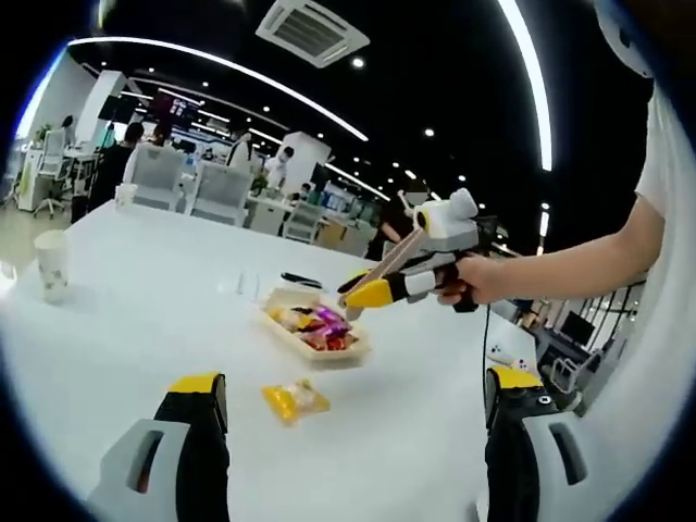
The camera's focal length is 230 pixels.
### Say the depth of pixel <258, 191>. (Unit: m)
Looks like 2.83 m.

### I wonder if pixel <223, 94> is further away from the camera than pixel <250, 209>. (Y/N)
Y

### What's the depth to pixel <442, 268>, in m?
Pixel <442, 268> sits about 0.24 m away.

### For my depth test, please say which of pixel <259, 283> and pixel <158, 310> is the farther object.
Pixel <259, 283>, I'd say.

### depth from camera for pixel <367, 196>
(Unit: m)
I'd estimate 5.33 m.

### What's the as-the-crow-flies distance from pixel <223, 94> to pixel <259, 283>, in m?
Around 5.55 m, point to point.

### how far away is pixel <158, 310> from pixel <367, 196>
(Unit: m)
Straight line: 5.41 m.

